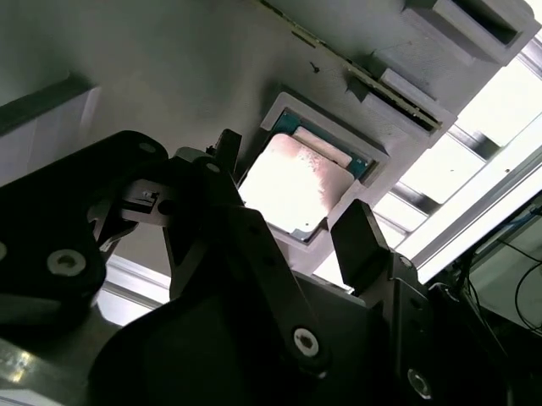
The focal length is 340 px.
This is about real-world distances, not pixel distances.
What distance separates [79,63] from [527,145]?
0.692 feet

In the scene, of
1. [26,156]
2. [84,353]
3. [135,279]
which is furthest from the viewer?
[135,279]

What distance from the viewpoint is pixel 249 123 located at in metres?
0.15

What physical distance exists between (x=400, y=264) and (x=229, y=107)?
0.316ft

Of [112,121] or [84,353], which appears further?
[112,121]

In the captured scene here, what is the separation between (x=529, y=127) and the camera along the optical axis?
0.519 feet

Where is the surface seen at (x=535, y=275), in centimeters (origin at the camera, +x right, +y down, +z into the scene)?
(92.4, 26.1, 115.2)

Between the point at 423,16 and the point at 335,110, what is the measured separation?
0.05 metres

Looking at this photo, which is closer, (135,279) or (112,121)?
(112,121)

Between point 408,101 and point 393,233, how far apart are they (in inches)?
3.61

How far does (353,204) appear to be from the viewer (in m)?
0.15

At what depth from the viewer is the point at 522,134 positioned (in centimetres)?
16.0

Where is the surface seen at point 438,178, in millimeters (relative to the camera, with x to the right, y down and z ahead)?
(88, -11, 174)

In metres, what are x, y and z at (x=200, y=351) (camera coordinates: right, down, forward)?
(-0.013, 0.029, 0.063)

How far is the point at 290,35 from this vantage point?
0.13m

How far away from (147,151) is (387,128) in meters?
0.10

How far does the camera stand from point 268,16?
0.427 ft

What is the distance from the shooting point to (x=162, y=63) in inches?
5.54

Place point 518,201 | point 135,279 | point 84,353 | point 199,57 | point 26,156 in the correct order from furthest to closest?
point 135,279, point 518,201, point 199,57, point 26,156, point 84,353

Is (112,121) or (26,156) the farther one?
(112,121)

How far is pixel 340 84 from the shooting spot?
0.468 feet

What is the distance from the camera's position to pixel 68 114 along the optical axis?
133 mm
